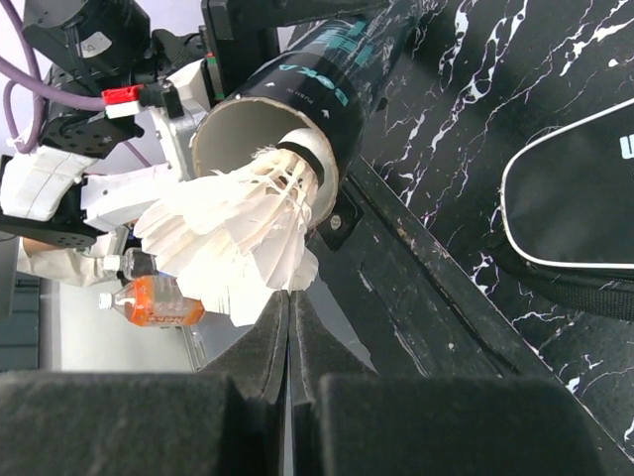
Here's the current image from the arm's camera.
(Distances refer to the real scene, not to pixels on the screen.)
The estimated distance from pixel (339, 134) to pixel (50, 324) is 261 centimetres.
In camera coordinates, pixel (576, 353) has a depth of 32 centimetres.
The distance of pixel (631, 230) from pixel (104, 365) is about 256 centimetres.
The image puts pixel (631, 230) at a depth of 29 centimetres.
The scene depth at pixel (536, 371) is 35 centimetres.
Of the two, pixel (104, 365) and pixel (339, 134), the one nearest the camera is pixel (339, 134).
